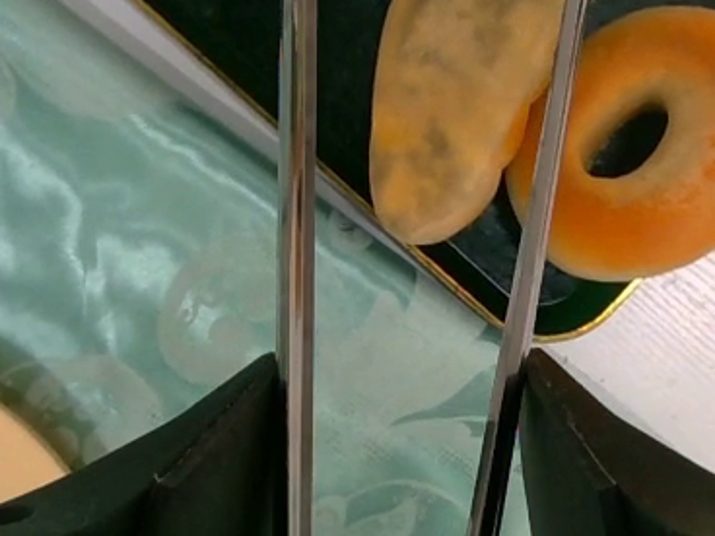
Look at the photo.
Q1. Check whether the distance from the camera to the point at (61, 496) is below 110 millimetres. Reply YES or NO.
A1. YES.

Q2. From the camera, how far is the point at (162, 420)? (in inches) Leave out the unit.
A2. 12.1

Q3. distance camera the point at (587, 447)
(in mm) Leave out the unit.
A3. 92

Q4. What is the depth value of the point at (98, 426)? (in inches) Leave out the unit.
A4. 12.1

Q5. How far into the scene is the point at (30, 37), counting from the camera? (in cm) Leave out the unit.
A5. 28.8

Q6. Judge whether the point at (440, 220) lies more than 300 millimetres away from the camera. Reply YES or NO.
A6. NO.

